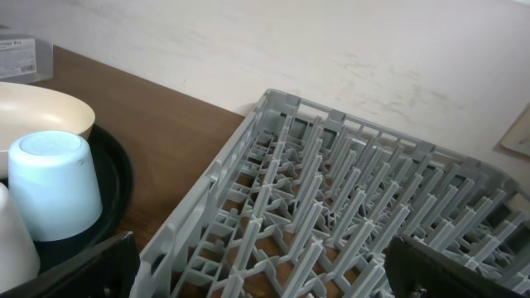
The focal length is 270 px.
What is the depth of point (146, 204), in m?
0.328
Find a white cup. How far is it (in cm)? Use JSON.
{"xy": [54, 189], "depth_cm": 23.1}
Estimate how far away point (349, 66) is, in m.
0.549
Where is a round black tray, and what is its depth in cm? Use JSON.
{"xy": [113, 166], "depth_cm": 35.9}
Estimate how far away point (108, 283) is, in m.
0.078
